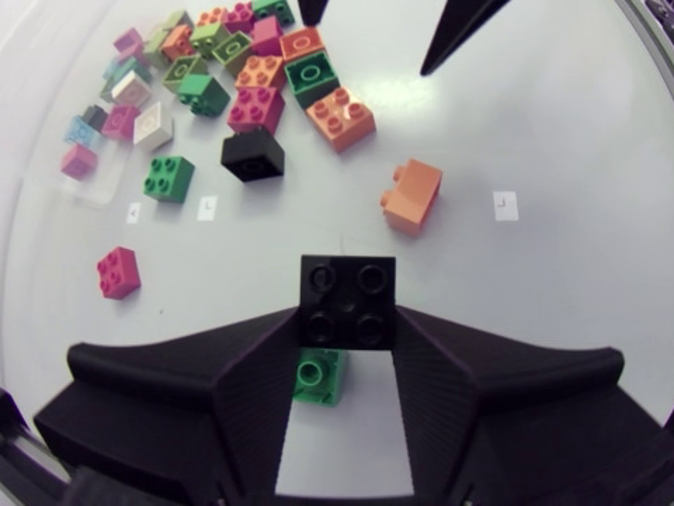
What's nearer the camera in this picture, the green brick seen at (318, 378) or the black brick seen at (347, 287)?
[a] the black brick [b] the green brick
a
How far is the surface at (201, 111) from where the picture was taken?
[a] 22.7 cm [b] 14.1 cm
a
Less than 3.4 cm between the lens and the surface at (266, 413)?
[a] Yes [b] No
b
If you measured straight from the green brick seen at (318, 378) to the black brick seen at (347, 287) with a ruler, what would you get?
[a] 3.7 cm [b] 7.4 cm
b
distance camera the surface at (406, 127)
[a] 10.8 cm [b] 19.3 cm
b
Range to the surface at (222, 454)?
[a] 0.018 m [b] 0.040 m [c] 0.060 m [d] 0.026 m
b
